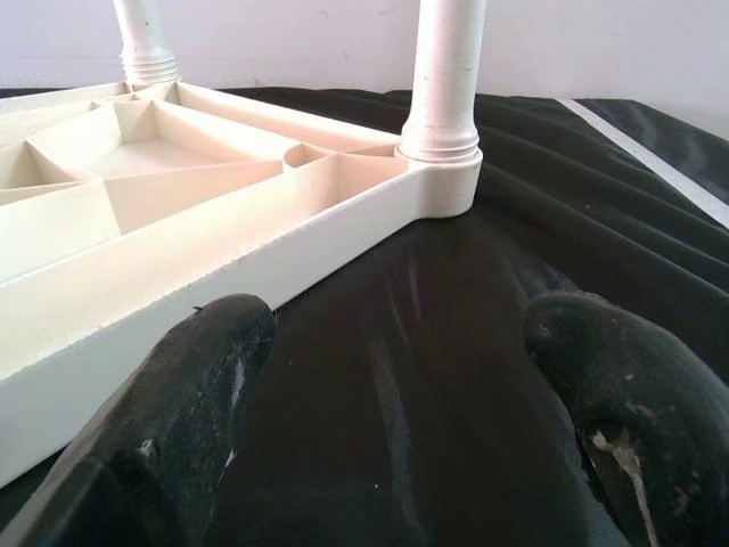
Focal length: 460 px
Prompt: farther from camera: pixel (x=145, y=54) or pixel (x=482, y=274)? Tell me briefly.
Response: pixel (x=145, y=54)

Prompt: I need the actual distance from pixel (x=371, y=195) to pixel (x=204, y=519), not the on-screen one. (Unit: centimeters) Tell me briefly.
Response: Close to 15.7 centimetres.

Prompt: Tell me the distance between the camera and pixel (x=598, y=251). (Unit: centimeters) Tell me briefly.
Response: 21.6 centimetres from the camera.

